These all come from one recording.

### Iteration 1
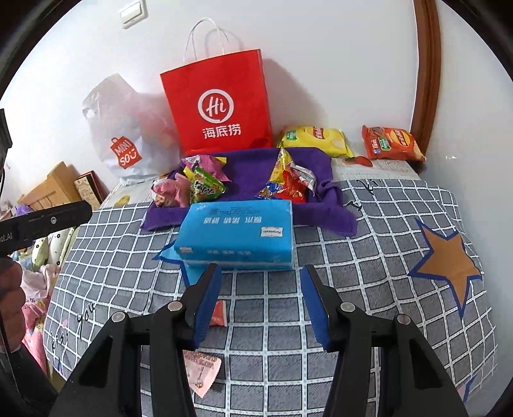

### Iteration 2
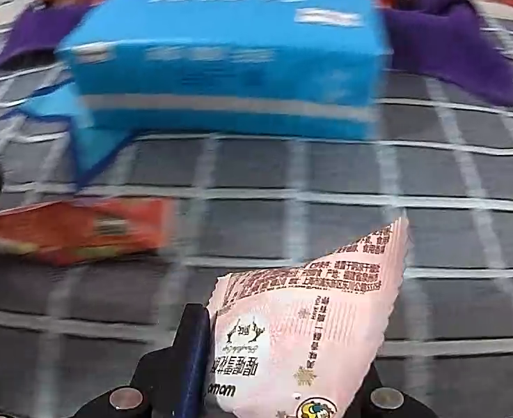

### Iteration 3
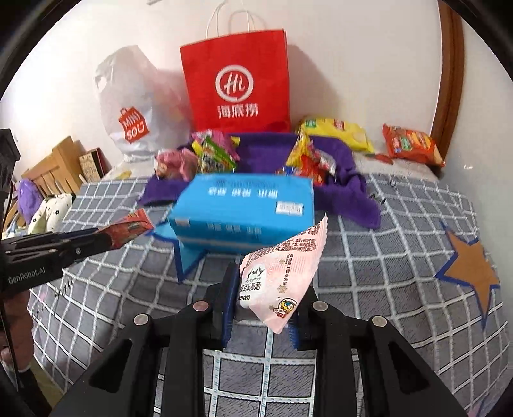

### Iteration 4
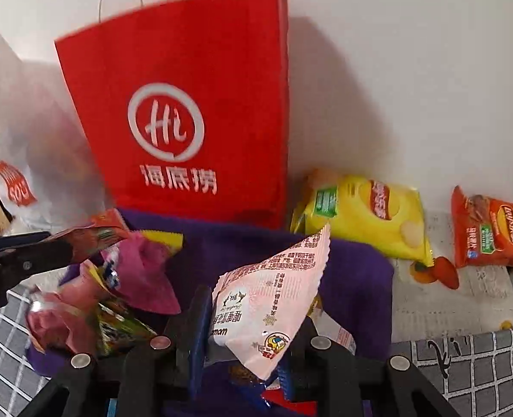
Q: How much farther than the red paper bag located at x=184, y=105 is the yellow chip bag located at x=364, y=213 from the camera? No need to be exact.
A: 82 millimetres.
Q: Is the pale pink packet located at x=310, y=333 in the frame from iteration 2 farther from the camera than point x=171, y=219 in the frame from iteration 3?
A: No.
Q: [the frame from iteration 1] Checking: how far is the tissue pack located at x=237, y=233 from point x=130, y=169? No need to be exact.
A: 427 millimetres.
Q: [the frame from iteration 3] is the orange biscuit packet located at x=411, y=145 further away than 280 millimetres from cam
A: Yes.
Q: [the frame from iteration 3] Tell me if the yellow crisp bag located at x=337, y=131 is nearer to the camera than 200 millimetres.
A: No.
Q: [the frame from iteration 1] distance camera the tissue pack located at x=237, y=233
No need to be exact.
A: 241 millimetres.
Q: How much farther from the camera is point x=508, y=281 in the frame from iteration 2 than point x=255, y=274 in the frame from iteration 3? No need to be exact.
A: 59 millimetres.
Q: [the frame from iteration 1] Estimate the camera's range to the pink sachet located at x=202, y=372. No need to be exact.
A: 161 millimetres.
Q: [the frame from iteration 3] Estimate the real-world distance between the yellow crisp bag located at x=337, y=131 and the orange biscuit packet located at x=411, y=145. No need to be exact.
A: 212 millimetres.
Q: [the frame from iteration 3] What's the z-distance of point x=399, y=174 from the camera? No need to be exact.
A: 332 millimetres.
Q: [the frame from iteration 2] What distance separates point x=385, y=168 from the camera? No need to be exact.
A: 197 millimetres.
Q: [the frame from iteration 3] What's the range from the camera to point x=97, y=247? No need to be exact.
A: 129 millimetres.
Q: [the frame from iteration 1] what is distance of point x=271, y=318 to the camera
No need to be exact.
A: 215 millimetres.
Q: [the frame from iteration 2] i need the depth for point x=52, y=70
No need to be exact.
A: 274 millimetres.
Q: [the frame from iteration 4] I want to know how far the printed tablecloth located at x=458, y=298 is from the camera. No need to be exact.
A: 246 millimetres.
